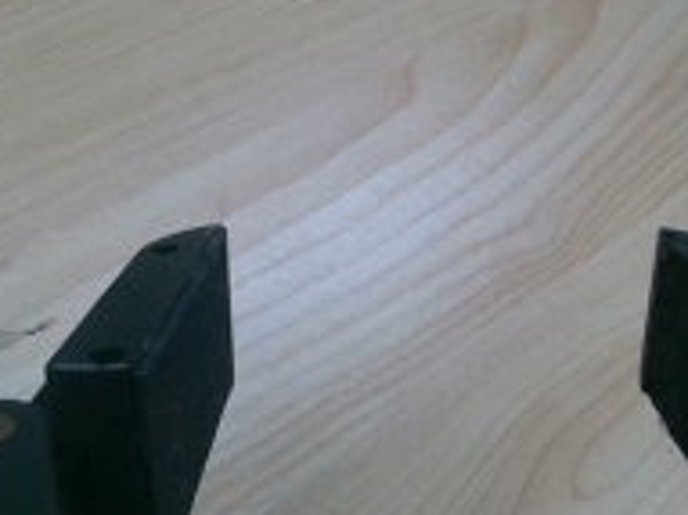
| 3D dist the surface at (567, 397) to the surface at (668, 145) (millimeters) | 99 |
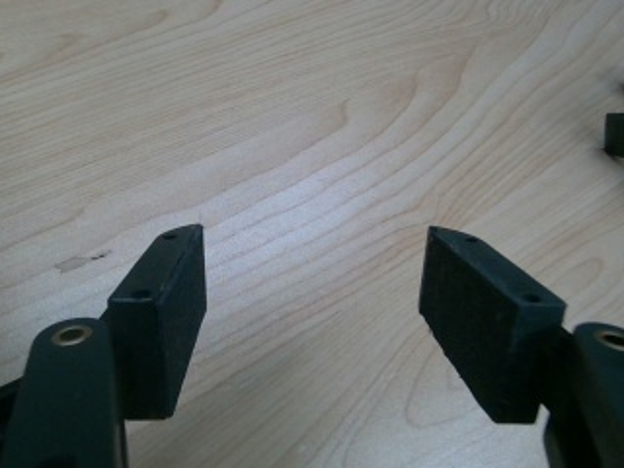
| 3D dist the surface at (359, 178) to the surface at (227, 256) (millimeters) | 72 |
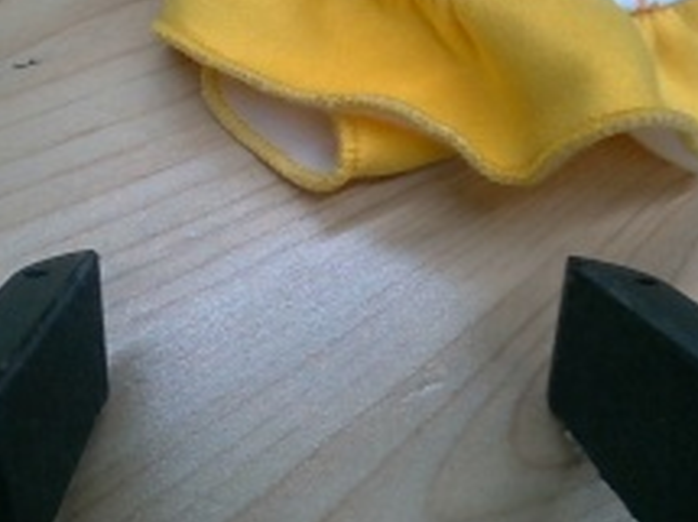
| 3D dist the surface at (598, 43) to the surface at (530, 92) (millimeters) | 11 |
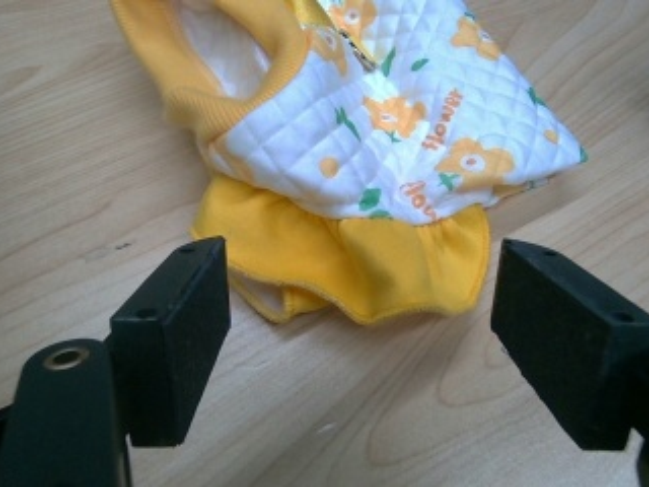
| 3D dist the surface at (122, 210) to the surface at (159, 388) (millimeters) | 119 |
